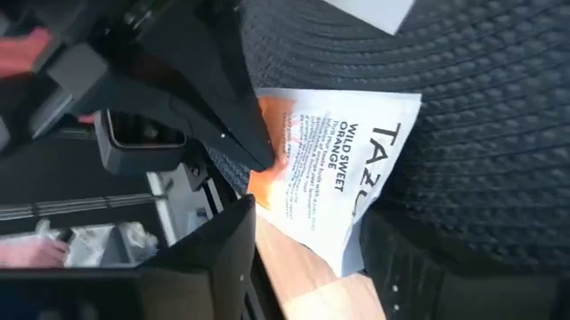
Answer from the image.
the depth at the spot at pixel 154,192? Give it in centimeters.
204.5
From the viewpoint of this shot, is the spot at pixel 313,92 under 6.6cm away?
No
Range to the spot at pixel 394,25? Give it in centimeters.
10.3
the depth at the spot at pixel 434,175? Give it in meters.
0.095
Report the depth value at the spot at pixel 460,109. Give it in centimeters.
9.0
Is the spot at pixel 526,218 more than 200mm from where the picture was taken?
No
